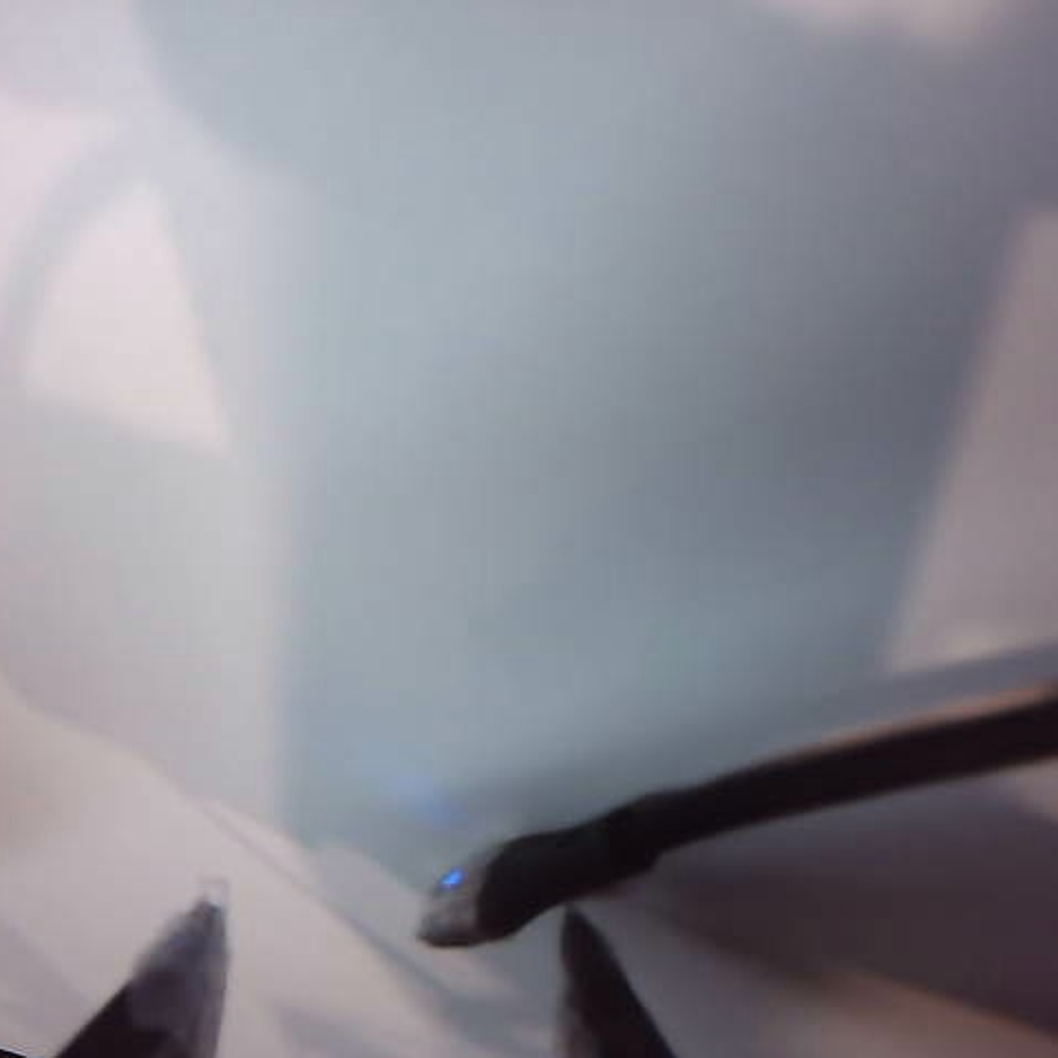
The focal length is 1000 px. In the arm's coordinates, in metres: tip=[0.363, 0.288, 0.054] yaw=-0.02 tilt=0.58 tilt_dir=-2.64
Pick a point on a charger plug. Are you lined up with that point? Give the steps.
Charger plug: pixel (500, 882)
Where the gripper would land: (490, 762)
Offset right in the image ≈ 0.006 m
Offset up in the image ≈ -0.007 m
Image right, in the arm's axes = (cos(yaw), sin(yaw)) = (cos(-0.02), sin(-0.02)) = (1.000, -0.020)
Image up, in the arm's axes = (-sin(yaw), cos(yaw)) = (0.020, 1.000)
Move = offset right × image right + offset up × image up = 0.006 × (1.000, -0.020) + (-0.007) × (0.020, 1.000) = (0.006, -0.007) m
New position = tip + move = (0.363, 0.288) + (0.006, -0.007) = (0.369, 0.281) m
Distance to move = √(0.006² + (-0.007)²) = 0.009 m
Lined up (within 0.02 m)? 0.009 < 0.02, so yes
